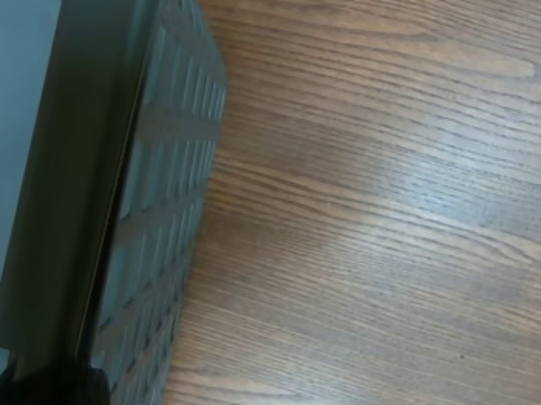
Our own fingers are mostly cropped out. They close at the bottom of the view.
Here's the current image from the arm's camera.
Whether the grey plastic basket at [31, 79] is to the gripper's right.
No

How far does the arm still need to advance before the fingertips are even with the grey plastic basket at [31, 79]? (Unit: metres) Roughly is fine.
0.28 m more.

